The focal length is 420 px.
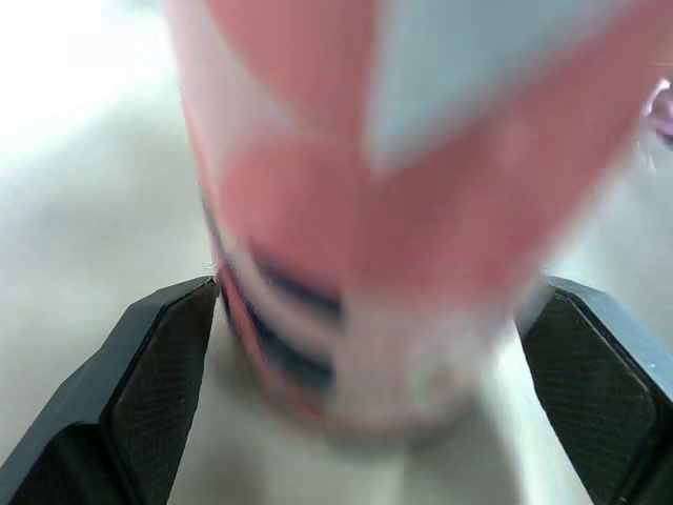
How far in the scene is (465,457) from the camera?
8.8cm

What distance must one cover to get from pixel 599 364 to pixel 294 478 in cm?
6.0

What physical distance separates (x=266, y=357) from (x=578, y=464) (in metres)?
0.059

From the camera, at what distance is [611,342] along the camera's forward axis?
0.066 m

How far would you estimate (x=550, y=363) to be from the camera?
81 mm

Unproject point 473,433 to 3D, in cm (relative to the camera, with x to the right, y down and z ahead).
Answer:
(3.0, 4.0, 9.0)

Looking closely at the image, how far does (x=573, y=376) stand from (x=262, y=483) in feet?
0.204

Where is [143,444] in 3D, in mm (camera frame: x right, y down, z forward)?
(-30, 30, 64)

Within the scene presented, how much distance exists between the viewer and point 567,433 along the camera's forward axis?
0.076m

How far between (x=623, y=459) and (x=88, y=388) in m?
0.080

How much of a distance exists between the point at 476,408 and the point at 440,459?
0.014 metres

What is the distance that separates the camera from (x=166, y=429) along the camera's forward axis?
0.232 feet

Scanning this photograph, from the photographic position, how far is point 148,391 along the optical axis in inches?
2.63

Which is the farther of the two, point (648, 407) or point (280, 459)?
point (280, 459)

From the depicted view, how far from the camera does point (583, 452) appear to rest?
0.072 m

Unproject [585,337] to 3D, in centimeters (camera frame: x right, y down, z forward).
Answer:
(4.3, 1.5, 7.2)

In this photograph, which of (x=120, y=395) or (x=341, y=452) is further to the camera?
(x=341, y=452)

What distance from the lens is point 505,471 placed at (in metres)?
0.088

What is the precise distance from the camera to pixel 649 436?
2.27 inches

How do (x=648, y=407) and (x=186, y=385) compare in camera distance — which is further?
(x=186, y=385)
